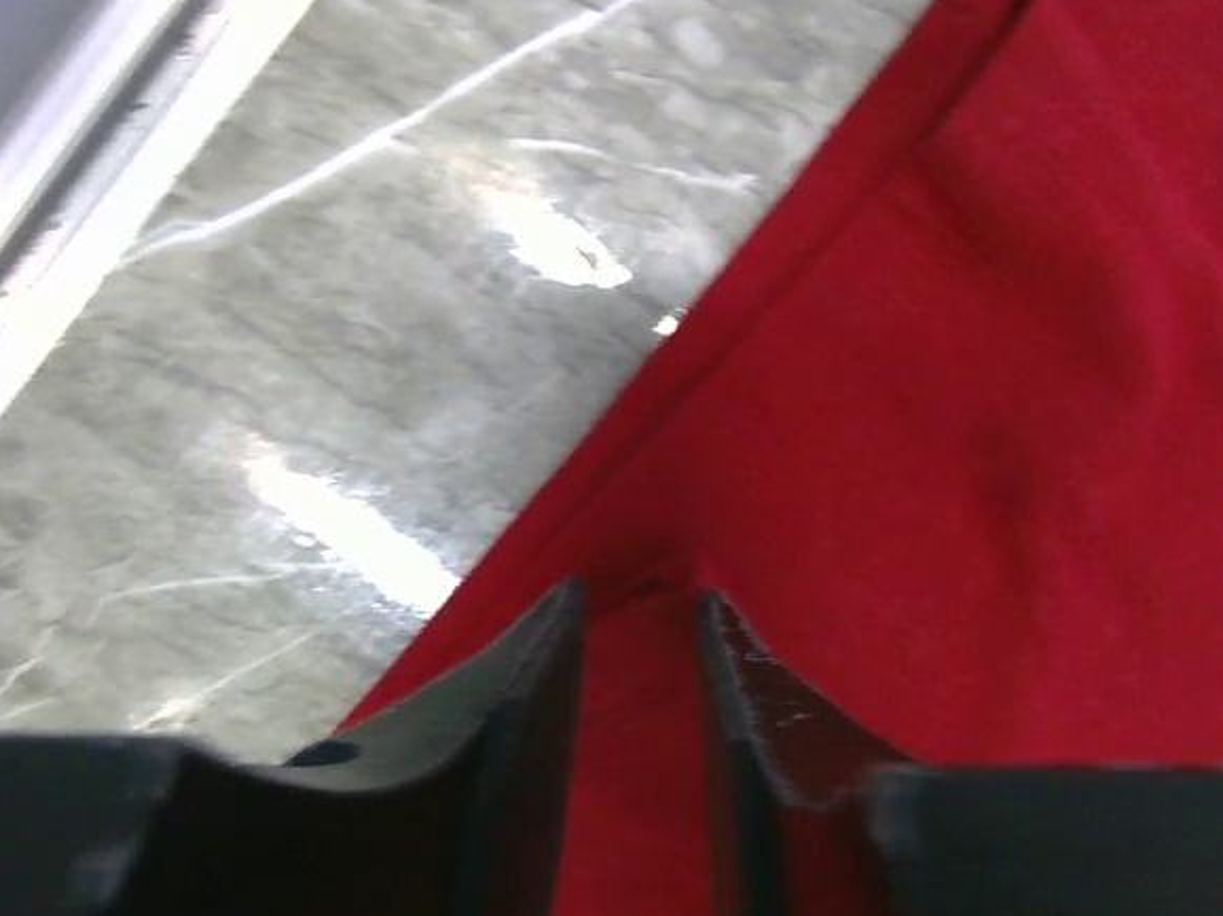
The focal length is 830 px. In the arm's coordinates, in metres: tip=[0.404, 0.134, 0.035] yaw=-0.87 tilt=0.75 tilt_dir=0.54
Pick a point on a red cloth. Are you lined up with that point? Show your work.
Red cloth: at (997, 428)
Spot straight below the gripper: (630, 580)
Error right in the image: about 0.075 m
Error up in the image: about 0.031 m
Image right, in the arm's axes = (cos(yaw), sin(yaw)) = (cos(-0.87), sin(-0.87)) = (0.645, -0.764)
Image up, in the arm's axes = (-sin(yaw), cos(yaw)) = (0.764, 0.645)
Move = error right * image right + error up * image up = 0.075 * (0.645, -0.764) + 0.031 * (0.764, 0.645) = (0.072, -0.037) m
Goal = tip + move = (0.404, 0.134) + (0.072, -0.037) = (0.476, 0.097) m
Length of the move = sqrt(0.072^2 + (-0.037)^2) = 0.081 m
Lined up (within 0.02 m)? 0.081 >= 0.02, so no
